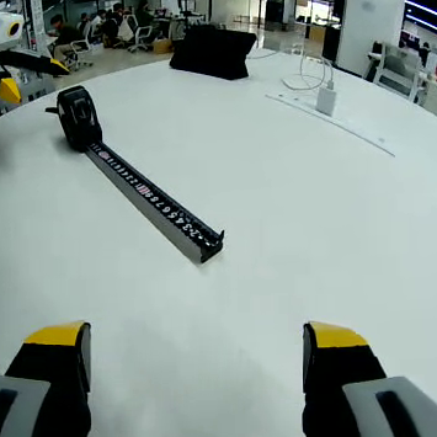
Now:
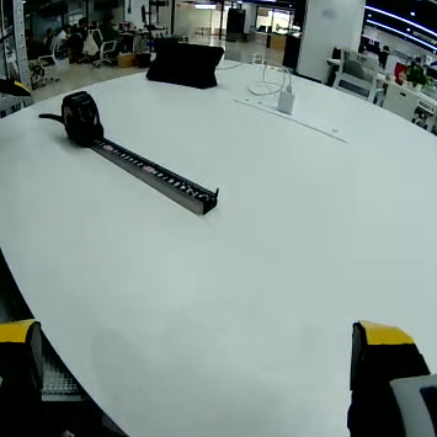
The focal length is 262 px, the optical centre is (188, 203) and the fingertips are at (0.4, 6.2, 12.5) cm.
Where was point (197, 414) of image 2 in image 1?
out of view
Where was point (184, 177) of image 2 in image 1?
[182, 207]
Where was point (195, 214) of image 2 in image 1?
[192, 261]
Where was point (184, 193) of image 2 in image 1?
[180, 231]
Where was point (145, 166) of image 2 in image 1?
[140, 185]
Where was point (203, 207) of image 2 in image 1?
[202, 253]
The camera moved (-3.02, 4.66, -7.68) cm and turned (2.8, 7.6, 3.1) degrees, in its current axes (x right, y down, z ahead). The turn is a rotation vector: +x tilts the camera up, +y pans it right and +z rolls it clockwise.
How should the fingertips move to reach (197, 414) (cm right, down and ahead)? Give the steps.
Match in image 1: out of view, so can't triangulate
Depth ≈ 13.6 cm
Right of the camera ≈ 0.6 cm
Down from the camera ≈ 14.3 cm
Offset = (right, down, depth) - fingertips = (0.6, 14.3, 13.6) - (0.4, 6.2, 12.5) = (0.2, 8.1, 1.1) cm
Would closing now pinch that exact spot? no
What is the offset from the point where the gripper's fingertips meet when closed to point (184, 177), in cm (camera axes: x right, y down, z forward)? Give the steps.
Match in image 1: (182, 207)
Lens distortion: small
Corrected for the turn = (182, 207) rotated by (-2.8, -7.6, -3.1) degrees = (147, 221)
Shift in y = 221 - 177 = 44 px
Pixels from centre = 221 - 203 = 18 px
Depth = (focal length · move down - pixels from centre · move ahead) / shift = (262 · 4.66 - 18 · (-7.68)) / 44 = (1220.92 - (-138.24)) / 44 = 1359.16 / 44 = 30.9 cm
Right of the camera = (x - centre x) · depth / focal length = (184 - 188) · 30.9 / 262 = -0.5 cm
Down from the camera = (y - centre y) · depth / focal length = (177 - 203) · 30.9 / 262 = -3.1 cm
Offset = (right, down, depth) - fingertips = (-0.5, -3.1, 30.9) - (0.4, 6.2, 12.5) = (-0.9, -9.3, 18.4) cm
Would closing now pinch that exact spot? no
